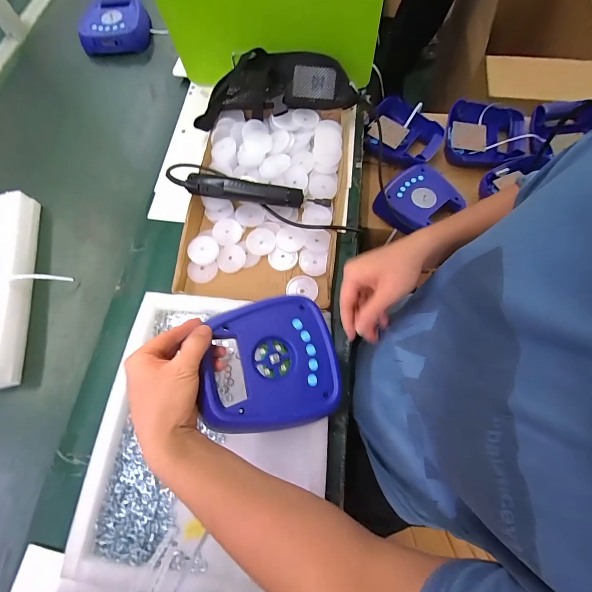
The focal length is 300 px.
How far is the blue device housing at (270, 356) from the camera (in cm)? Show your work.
Edges: (199, 369), (340, 369)
Actual size ≈ 17.6 cm
Apparent size = 340 - 199 = 141 px
Distance = focal length · actual size / apparent size = 300 · 17.6 / 141 = 37.4 cm
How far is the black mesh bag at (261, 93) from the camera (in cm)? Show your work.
Edges: (193, 123), (359, 96)
Actual size ≈ 32.4 cm
Apparent size = √((359 - 193)² + (123 - 96)²) = 168 px
Distance = focal length · actual size / apparent size = 300 · 32.4 / 168 = 57.9 cm
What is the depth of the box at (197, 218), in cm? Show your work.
Edges: (322, 111), (322, 309)
Actual size ≈ 35.9 cm
Apparent size = 309 - 111 = 198 px
Distance = focal length · actual size / apparent size = 300 · 35.9 / 198 = 54.4 cm
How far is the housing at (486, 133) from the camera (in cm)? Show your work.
Edges: (444, 139), (529, 140)
Actual size ≈ 20.3 cm
Apparent size = √((529 - 444)² + (140 - 139)²) = 85 px
Distance = focal length · actual size / apparent size = 300 · 20.3 / 85 = 71.6 cm
